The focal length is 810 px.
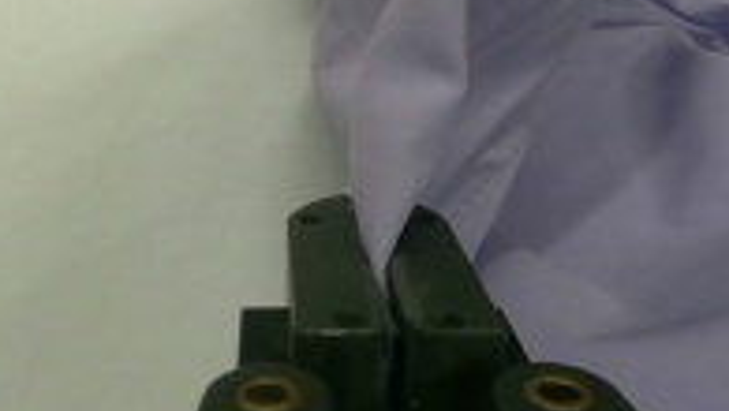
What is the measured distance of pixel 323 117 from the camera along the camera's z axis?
187 millimetres

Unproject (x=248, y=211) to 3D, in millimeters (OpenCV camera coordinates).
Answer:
(-25, 1, 172)

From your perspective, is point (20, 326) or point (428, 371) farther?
point (20, 326)

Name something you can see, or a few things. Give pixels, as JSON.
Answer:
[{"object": "fabric", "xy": [719, 136]}]

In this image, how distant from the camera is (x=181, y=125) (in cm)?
17.9

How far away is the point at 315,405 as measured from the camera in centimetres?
7.0

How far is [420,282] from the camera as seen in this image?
8.9cm

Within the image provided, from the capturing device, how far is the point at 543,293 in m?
0.161

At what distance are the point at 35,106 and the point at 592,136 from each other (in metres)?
0.121

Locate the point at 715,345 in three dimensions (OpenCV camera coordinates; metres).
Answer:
(0.065, 0.026, 0.156)

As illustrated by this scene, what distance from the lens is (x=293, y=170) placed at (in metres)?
0.179

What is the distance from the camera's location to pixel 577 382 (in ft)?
0.246

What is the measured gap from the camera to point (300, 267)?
0.300ft

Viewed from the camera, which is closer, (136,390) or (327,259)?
(327,259)

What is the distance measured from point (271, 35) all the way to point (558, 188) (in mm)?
77

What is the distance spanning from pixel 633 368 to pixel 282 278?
69 mm

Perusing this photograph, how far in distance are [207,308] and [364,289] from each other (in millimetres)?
80

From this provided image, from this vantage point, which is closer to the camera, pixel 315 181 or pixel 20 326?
pixel 20 326
